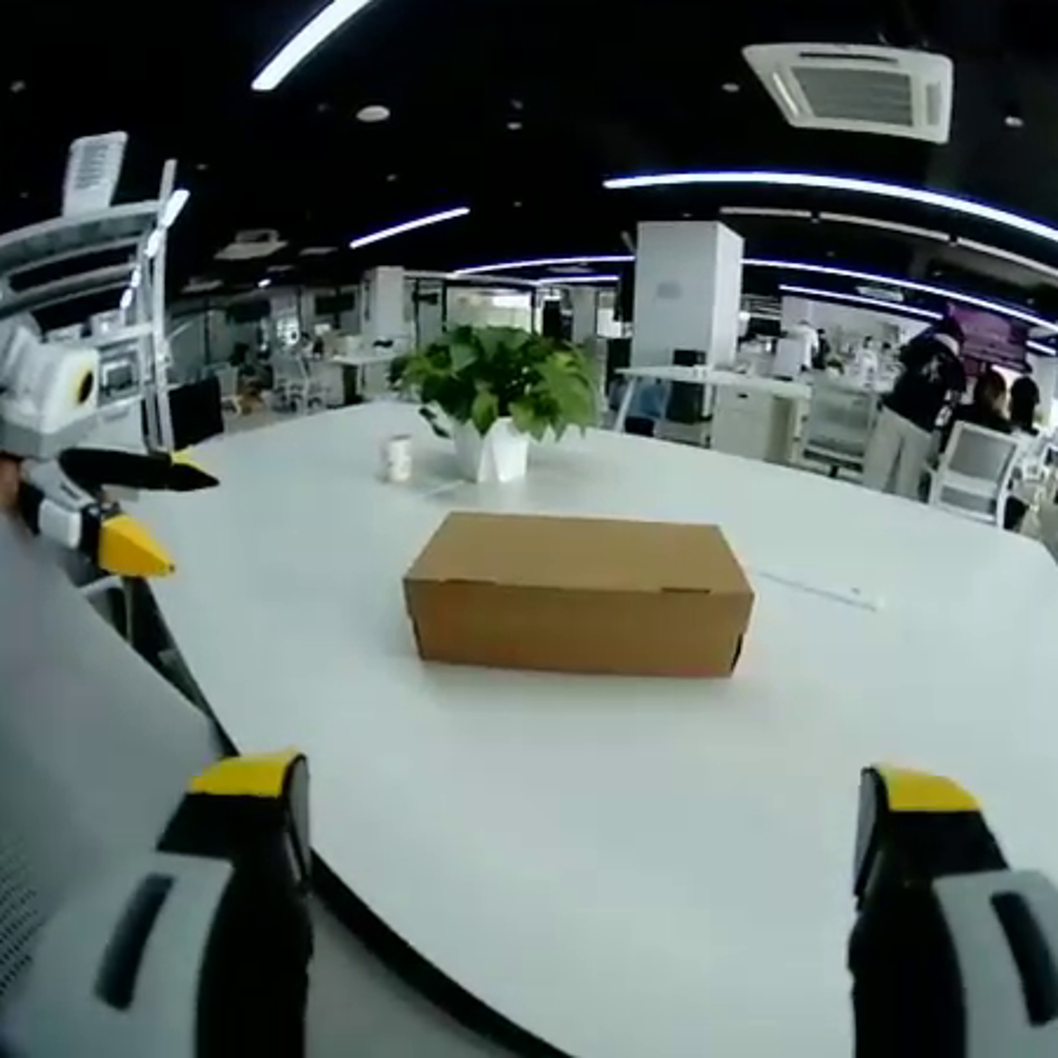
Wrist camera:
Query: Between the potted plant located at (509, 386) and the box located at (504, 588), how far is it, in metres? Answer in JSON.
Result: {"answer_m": 0.520}
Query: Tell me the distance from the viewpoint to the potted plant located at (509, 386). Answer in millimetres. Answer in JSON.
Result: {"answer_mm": 821}
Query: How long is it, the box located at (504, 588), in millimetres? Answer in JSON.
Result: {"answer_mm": 292}
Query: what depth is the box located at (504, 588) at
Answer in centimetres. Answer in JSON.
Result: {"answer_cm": 39.9}
